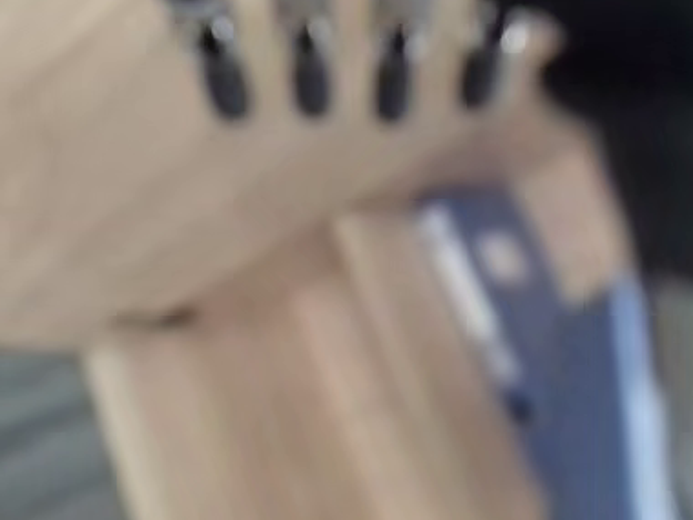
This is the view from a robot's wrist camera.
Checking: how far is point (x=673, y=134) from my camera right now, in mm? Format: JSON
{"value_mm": 62}
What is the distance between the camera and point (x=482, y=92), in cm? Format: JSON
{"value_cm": 17}
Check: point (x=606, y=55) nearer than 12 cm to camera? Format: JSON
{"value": true}
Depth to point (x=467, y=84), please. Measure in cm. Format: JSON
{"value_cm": 16}
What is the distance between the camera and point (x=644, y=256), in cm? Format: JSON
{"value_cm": 8}
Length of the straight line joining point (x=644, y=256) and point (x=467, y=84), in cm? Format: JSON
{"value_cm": 10}
